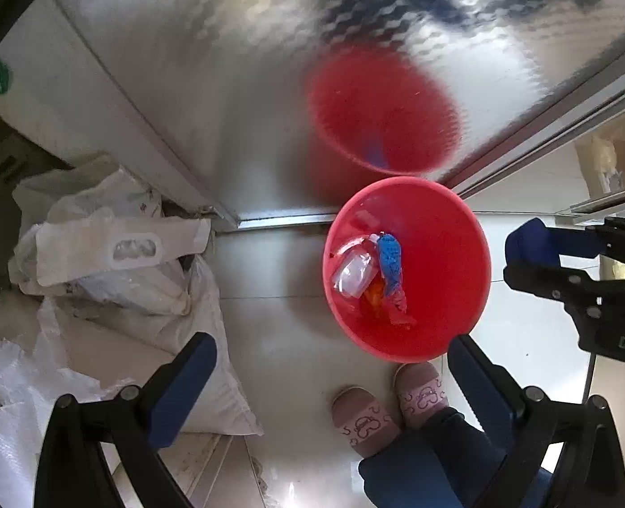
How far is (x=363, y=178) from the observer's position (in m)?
0.339

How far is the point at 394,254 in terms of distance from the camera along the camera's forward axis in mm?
426

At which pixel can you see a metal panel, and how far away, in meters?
(214,66), 0.124 meters

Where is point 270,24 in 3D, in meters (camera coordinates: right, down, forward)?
(-0.023, -0.114, 0.100)

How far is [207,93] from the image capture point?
0.148 metres

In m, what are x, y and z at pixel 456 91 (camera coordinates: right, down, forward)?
(0.104, -0.120, 0.154)

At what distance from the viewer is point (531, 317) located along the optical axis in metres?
0.524

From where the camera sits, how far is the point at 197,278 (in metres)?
0.411

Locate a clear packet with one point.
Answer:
[353, 274]

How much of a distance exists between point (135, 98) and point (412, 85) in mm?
185

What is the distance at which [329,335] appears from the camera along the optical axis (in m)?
0.538

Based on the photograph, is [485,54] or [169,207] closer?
[485,54]

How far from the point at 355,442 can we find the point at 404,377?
0.171 metres

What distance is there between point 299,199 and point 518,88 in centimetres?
32.8

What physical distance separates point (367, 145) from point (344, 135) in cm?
3.3

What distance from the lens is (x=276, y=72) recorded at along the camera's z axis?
140 millimetres

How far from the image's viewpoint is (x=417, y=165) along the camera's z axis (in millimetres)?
299

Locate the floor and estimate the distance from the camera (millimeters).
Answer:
[281,312], 539 millimeters

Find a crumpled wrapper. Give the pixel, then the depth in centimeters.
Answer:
(391, 261), 42.8 centimeters

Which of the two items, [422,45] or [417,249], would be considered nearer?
[422,45]

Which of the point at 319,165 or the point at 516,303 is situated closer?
the point at 319,165
